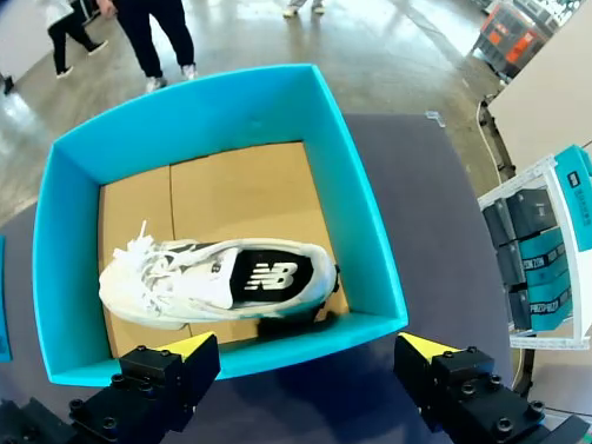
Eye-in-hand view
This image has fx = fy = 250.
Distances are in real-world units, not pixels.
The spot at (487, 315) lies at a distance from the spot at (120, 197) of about 65.2 centimeters.
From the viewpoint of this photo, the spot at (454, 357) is 7.0 centimeters away.
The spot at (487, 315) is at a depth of 31.8 centimeters.
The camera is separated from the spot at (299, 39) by 169.4 centimeters.
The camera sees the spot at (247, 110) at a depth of 29.7 centimeters.
